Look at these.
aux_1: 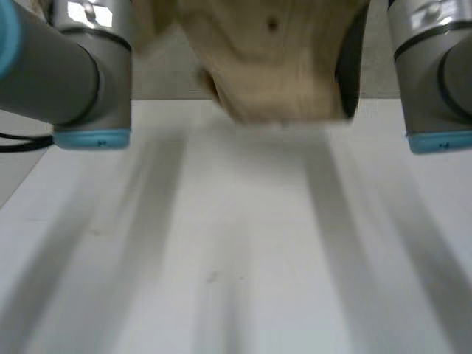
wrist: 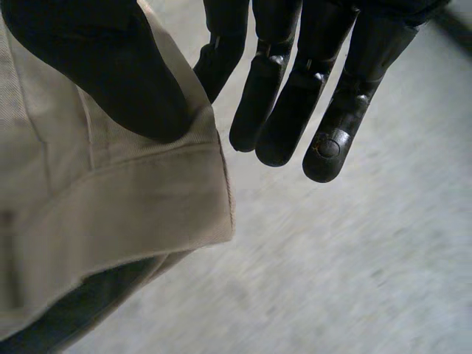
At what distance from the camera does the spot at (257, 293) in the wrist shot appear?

Approximately 57cm.

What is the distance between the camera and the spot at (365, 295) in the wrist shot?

The camera is 62cm from the spot at (365, 295) in the wrist shot.

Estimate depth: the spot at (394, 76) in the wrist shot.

Estimated at 93cm.

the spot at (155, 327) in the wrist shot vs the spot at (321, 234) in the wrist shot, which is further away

The spot at (321, 234) in the wrist shot is further.

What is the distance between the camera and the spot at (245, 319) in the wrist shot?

The depth is 55cm.

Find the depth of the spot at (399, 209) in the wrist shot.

Looks like 73cm.

